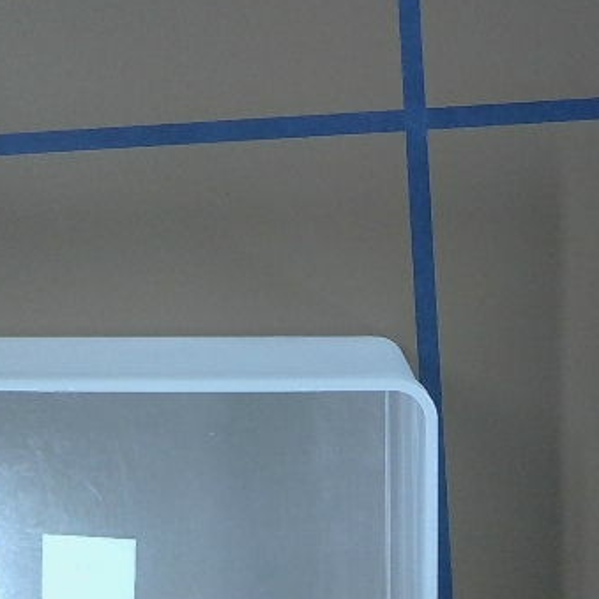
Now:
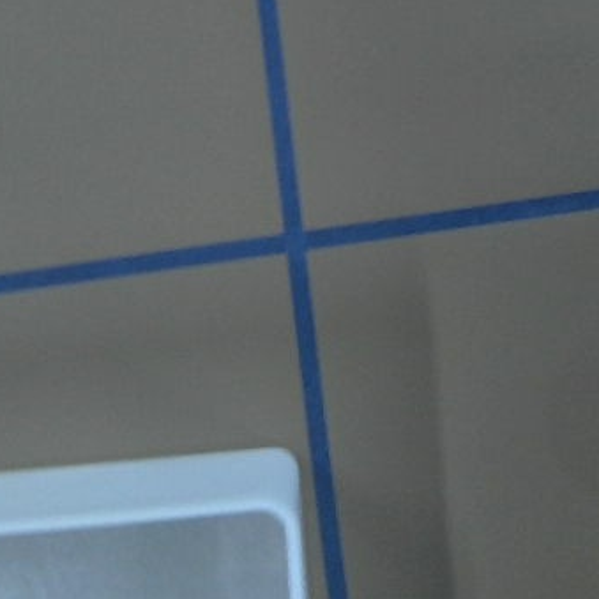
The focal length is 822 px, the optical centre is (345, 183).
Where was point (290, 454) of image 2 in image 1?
[396, 345]
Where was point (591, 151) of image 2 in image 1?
out of view
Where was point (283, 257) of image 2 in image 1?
[401, 135]
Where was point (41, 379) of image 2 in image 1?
[132, 243]
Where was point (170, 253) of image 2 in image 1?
[280, 120]
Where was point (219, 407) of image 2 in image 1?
[321, 289]
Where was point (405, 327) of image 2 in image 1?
[530, 221]
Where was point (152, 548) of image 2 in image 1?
[239, 430]
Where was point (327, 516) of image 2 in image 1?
hidden
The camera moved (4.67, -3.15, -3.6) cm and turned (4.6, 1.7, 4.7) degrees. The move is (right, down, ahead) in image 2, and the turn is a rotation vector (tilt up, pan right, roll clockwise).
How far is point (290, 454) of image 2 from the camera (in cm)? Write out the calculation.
Match in image 1: (396, 345)
Lens distortion: small
Corrected for the turn = (396, 345) rotated by (-4.6, -1.7, -4.7) degrees = (388, 411)
Shift in x = 388 − 290 = 98 px
Pixels from centre = 388 − 345 = 43 px
Depth = (focal length × move right − pixels from centre × move ahead) ÷ shift = (822 × 4.67 − 43 × (-3.6)) ÷ 98 = (3838.74 − (-154.8)) ÷ 98 = 3993.54 ÷ 98 = 40.8 cm
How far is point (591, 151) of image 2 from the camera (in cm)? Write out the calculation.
Match in image 1: out of view, so can't triangulate
Depth by eye ≈ 41.7 cm
